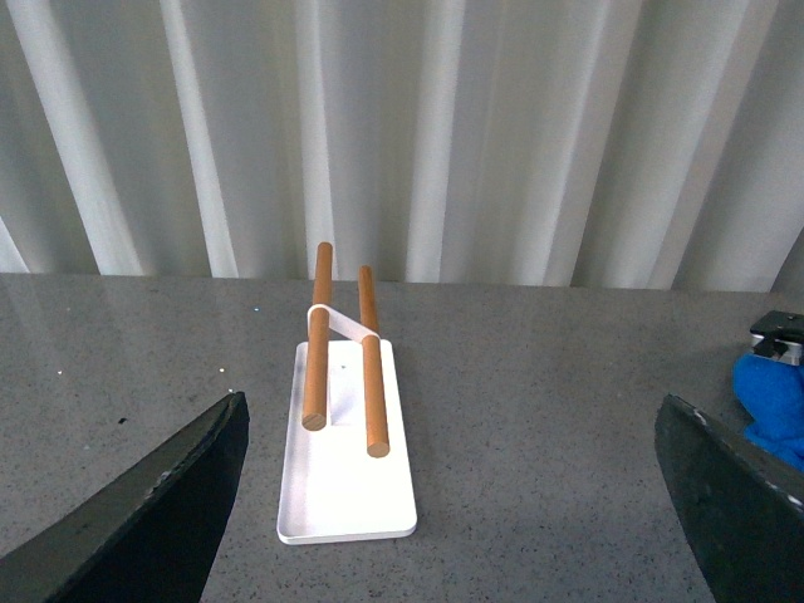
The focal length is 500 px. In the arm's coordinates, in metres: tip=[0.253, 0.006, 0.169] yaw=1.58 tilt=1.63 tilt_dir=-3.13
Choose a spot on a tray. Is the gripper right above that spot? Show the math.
Tray: at (348, 496)
Spot straight below the gripper: below the picture
Error right in the picture ≈ -0.045 m
Error up in the picture ≈ 0.220 m
Picture right, in the arm's axes = (cos(yaw), sin(yaw)) = (cos(1.58), sin(1.58)) = (-0.009, 1.000)
Picture up, in the arm's axes = (-sin(yaw), cos(yaw)) = (-1.000, -0.009)
Move = error right × picture right + error up × picture up = -0.045 × (-0.009, 1.000) + 0.220 × (-1.000, -0.009) = (-0.220, -0.047) m
Target = tip + move = (0.253, 0.006) + (-0.220, -0.047) = (0.033, -0.041) m
Distance to move = √((-0.220)² + (-0.047)²) = 0.225 m
Lined up (within 0.02 m)? 0.225 ≥ 0.02, so no
